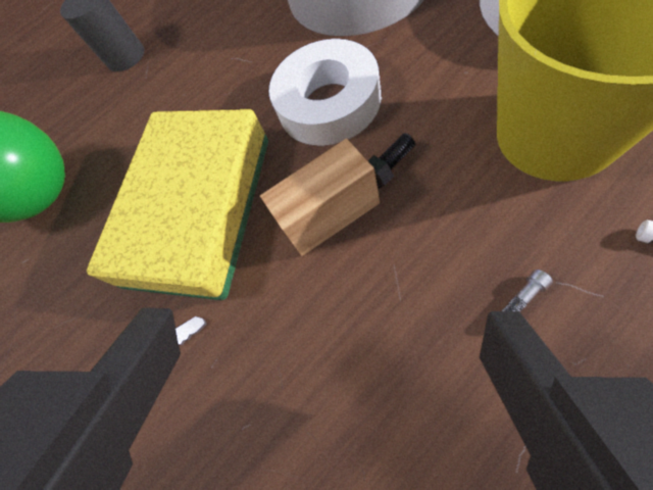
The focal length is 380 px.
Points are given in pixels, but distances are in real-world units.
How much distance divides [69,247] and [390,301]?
20.1cm

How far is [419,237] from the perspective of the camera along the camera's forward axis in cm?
19.4

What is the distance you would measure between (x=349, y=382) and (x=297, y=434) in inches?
1.26

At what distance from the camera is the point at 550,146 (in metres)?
0.165

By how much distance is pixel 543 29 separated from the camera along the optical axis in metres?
0.179

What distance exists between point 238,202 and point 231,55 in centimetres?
13.9

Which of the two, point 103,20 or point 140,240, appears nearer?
point 140,240

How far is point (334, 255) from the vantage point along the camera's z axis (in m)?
0.200

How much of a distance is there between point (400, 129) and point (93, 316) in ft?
0.674

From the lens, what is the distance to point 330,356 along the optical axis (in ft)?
0.590

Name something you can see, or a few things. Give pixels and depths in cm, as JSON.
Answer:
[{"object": "cup", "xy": [568, 102], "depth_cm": 13.7}, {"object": "block", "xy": [323, 196], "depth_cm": 17.7}, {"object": "bolt", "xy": [391, 158], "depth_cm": 20.3}, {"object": "sponge", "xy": [184, 205], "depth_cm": 19.9}, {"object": "cylinder", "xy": [104, 32], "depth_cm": 27.3}]

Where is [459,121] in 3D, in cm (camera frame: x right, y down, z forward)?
(7.5, -6.9, 21.6)

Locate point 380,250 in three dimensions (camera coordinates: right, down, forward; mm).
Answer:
(27, 3, 196)

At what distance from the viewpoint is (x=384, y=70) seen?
243mm

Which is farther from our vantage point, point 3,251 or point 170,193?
point 3,251

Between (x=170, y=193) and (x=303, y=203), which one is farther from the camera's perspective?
(x=170, y=193)

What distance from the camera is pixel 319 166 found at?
18.4cm

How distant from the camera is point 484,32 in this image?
0.783ft
